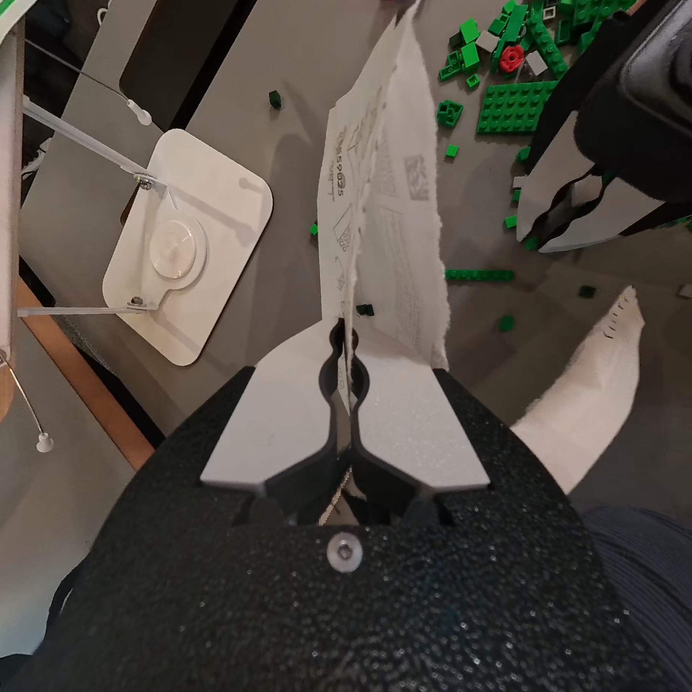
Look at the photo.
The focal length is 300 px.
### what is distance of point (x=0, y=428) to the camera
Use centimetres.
39.1 cm

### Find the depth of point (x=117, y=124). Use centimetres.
34.9 cm

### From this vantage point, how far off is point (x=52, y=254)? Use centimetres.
40.0 cm

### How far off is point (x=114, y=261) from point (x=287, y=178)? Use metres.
0.244 m

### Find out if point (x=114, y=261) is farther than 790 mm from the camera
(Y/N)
N

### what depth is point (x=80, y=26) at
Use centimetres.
125.3 cm

